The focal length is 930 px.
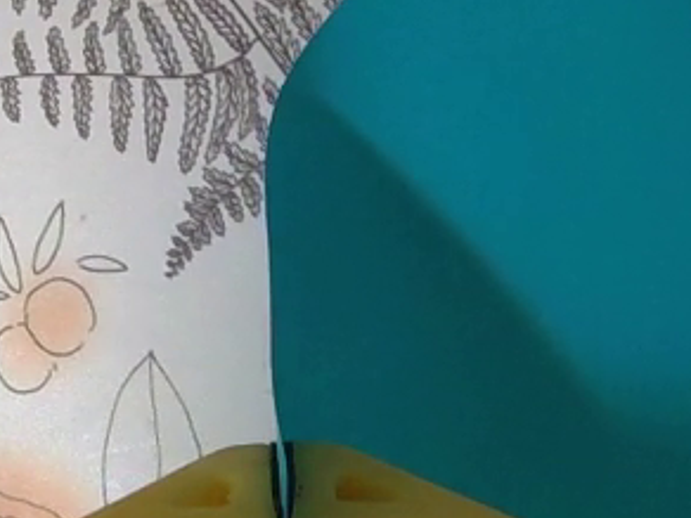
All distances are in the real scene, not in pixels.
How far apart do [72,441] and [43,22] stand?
0.193 ft

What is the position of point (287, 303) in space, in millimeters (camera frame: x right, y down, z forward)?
(-8, 6, 126)

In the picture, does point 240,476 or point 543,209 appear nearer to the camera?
point 240,476

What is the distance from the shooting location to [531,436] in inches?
4.87

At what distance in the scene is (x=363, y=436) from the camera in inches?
4.97

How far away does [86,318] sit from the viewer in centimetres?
12.7

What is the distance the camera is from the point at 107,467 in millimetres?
128

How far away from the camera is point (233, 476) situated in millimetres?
85

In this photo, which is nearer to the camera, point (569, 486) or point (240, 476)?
point (240, 476)

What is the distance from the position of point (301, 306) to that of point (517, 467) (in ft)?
0.112

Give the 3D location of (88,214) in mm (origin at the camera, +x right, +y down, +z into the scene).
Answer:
(-36, -6, 127)

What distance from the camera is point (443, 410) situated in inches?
4.92

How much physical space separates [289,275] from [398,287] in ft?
0.048

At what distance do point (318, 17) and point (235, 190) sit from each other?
0.086ft

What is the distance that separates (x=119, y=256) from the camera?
0.127m

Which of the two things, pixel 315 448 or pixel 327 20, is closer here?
pixel 315 448

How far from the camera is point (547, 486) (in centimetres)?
12.4

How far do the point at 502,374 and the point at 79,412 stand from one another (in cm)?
5.7

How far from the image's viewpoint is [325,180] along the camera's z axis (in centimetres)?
12.5

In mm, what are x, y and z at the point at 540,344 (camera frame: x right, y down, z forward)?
(25, 11, 123)

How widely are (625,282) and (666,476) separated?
0.024m
